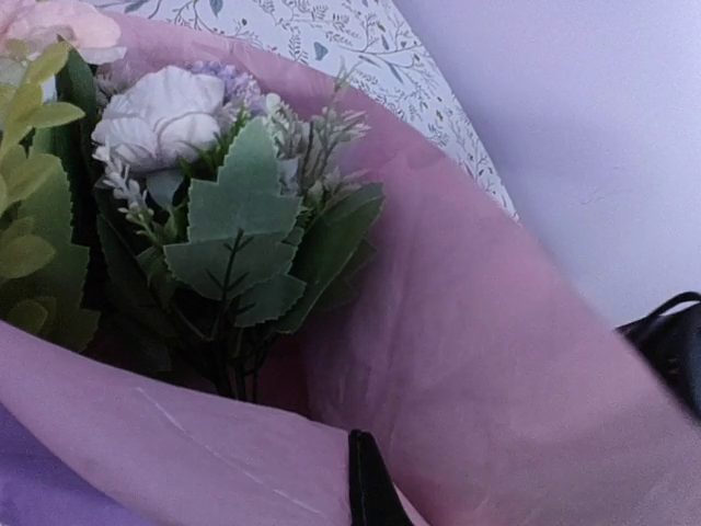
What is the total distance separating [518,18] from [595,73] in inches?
5.92

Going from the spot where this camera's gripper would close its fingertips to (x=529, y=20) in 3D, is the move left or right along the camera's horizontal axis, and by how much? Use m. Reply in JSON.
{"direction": "right", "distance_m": 0.289}

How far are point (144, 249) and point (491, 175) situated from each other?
0.538 m

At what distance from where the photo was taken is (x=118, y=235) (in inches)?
4.77

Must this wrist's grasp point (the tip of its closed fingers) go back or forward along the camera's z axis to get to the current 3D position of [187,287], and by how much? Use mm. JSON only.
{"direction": "forward", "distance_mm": 35}

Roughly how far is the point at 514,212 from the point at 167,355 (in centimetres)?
58.5

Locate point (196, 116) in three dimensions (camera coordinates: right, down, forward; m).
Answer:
(-0.051, -0.048, 0.114)

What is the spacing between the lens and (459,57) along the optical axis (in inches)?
21.84

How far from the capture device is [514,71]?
0.519m

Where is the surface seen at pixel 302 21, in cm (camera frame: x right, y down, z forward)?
(-4.7, -25.0, 34.0)

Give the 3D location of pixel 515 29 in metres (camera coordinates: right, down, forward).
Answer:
(0.270, -0.368, 0.482)

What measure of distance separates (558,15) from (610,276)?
0.476m

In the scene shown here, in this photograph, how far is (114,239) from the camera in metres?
0.122

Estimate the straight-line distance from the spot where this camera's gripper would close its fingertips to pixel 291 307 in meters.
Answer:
0.064

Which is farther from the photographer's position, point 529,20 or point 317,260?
point 529,20

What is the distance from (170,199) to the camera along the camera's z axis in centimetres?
11.6

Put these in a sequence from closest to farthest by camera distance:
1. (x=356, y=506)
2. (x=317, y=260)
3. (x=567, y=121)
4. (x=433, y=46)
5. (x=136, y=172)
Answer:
(x=356, y=506) < (x=136, y=172) < (x=317, y=260) < (x=567, y=121) < (x=433, y=46)

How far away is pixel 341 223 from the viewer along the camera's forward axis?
0.138m

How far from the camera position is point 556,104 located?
0.508 metres

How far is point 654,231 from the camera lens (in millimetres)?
504

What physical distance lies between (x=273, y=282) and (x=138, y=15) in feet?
0.789

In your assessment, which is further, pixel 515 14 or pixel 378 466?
pixel 515 14

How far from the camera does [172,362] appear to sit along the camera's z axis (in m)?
0.152

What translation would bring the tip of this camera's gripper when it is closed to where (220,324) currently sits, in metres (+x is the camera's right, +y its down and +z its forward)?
(-0.049, -0.026, 0.043)

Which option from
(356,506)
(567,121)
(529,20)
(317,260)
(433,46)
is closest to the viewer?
(356,506)

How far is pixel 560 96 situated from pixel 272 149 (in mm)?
576

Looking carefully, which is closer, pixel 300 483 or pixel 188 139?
pixel 300 483
